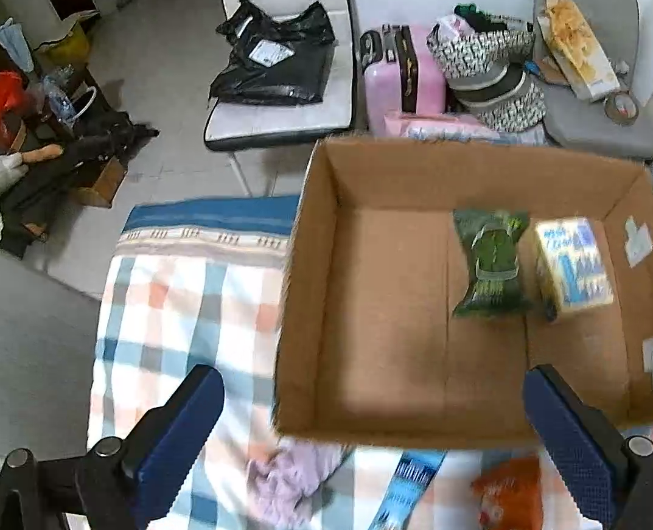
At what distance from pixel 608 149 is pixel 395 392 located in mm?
943

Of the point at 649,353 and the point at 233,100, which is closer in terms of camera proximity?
the point at 649,353

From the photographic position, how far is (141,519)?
5.7cm

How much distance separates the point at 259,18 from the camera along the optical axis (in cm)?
93.7

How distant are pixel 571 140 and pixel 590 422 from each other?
99.6cm

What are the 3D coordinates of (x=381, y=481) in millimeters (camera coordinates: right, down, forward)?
(44, 194, 292)

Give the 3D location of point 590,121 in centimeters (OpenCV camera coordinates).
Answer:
(71.9, -40.2, 78.7)

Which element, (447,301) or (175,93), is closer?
(447,301)

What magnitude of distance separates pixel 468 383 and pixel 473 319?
2.49 inches

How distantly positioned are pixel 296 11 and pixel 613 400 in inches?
47.36

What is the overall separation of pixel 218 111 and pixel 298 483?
1.002 meters

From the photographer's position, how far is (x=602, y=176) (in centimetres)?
29.2

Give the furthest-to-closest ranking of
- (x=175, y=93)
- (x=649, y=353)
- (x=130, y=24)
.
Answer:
(x=130, y=24) → (x=175, y=93) → (x=649, y=353)

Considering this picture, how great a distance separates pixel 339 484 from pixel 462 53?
0.917 m

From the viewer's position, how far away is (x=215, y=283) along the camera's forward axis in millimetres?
400

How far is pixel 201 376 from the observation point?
0.096 meters

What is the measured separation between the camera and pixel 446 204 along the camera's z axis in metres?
0.379

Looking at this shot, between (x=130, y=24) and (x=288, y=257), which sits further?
(x=130, y=24)

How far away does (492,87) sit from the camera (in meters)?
0.818

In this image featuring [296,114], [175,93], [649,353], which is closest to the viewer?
[649,353]

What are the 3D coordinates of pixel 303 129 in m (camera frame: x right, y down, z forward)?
(-0.063, -0.345, 0.916)

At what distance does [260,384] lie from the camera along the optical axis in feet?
1.141

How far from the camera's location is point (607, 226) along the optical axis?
342mm
